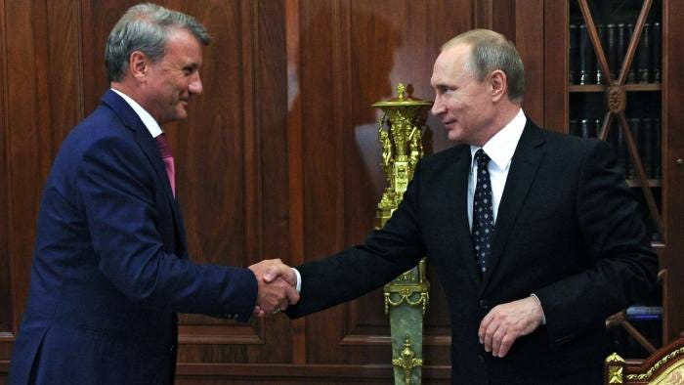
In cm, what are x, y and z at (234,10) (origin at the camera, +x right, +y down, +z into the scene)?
(-46, -78, 387)

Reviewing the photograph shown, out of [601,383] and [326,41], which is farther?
[326,41]

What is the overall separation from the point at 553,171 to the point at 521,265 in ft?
0.83

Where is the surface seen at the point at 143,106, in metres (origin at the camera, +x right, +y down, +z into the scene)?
(-0.53, -0.23, 2.42)

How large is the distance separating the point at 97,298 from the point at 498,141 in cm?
111

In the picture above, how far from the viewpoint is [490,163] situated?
7.91ft

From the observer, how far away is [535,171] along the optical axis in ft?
7.56

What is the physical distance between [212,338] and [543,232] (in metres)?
2.10

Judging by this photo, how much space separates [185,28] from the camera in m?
2.47

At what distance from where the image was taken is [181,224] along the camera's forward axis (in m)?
2.39

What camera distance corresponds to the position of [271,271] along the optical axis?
2643 mm

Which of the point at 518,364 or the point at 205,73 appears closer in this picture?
the point at 518,364

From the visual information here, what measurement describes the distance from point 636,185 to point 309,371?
5.16 feet

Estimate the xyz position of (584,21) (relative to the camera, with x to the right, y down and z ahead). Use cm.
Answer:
(97, -69, 364)

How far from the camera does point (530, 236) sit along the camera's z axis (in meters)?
2.25

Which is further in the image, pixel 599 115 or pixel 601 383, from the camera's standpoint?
pixel 599 115

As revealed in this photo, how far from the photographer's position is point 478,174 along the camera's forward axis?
7.88 ft

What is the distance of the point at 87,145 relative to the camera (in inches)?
86.3

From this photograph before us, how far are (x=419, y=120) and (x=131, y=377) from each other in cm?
190

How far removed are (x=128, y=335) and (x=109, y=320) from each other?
0.20 feet

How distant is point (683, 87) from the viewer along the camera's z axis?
3.57m
